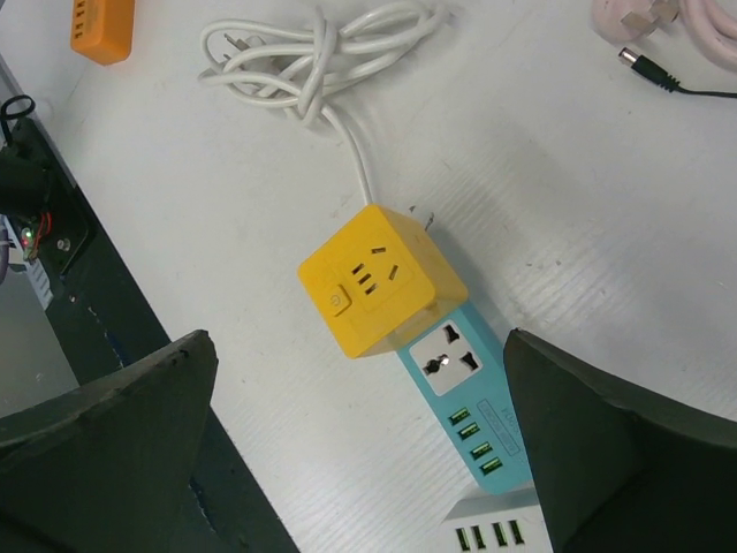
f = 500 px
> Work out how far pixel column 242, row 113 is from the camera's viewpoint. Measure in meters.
approx. 0.413 meters
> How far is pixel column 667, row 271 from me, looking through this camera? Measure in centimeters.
approx. 26.6 centimeters
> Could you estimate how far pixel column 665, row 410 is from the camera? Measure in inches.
approx. 3.3 inches
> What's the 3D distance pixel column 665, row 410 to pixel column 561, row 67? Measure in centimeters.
approx. 26.9 centimeters
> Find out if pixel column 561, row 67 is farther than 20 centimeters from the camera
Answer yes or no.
yes
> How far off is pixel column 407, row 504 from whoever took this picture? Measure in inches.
approx. 12.7 inches
